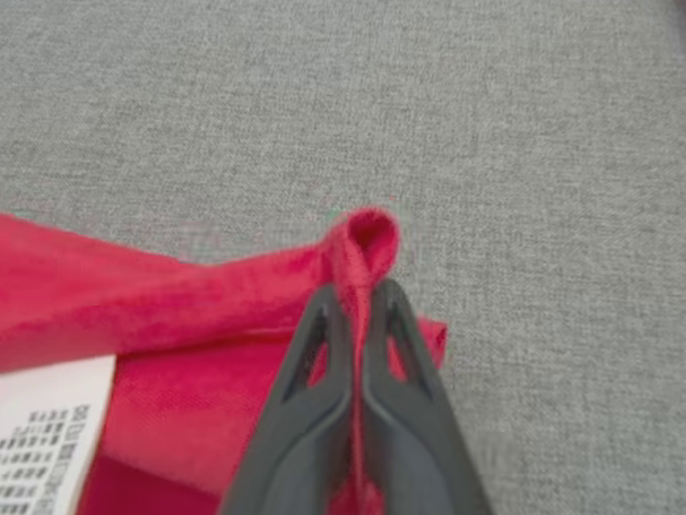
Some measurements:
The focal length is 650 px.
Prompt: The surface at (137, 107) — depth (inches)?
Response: 7.7 inches.

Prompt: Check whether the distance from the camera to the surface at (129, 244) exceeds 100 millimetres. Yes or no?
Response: Yes.

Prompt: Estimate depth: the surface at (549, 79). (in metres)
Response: 0.190 metres.

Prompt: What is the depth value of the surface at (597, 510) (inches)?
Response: 5.1 inches.

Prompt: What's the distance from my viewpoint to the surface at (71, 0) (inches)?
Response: 9.2 inches.

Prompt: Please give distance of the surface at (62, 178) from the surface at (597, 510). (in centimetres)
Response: 15.7 centimetres.

